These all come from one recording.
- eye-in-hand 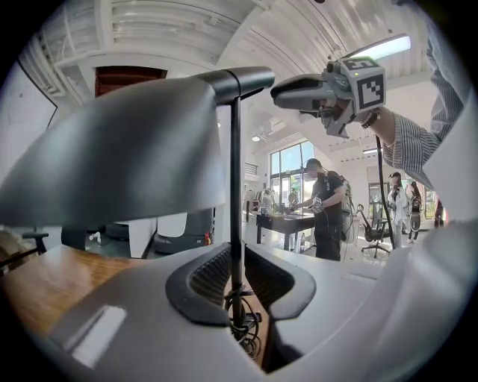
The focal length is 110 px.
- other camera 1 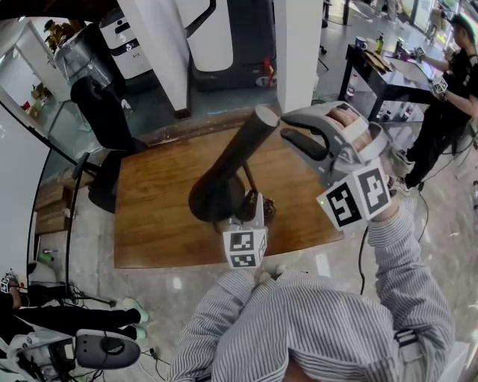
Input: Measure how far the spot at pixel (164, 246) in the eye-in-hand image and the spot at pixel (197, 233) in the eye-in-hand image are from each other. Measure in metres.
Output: About 0.43 metres
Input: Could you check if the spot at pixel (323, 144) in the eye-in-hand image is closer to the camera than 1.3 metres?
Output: No
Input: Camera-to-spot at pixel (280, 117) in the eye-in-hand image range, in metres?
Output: About 1.85 metres
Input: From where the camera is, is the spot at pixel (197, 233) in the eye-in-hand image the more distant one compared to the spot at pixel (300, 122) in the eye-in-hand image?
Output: No
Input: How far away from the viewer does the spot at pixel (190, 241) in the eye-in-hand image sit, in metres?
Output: About 1.21 metres
